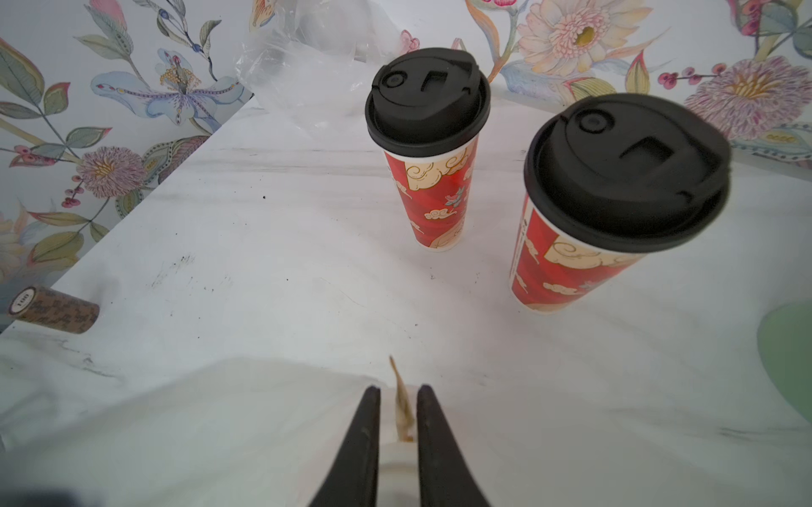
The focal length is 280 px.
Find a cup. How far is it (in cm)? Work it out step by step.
Pixel: (627, 162)
Edge pixels: (563, 112), (641, 257)
Size in the image = √((641 − 563)² + (257 − 112)²) = 165 px
Physical size ≈ 7.8 cm
Depth = focal length × physical size ÷ size in the image = 280 × 7.8 ÷ 165 = 13.2 cm
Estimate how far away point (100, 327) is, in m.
0.376
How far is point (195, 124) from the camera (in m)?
0.562
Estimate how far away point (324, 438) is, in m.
0.267
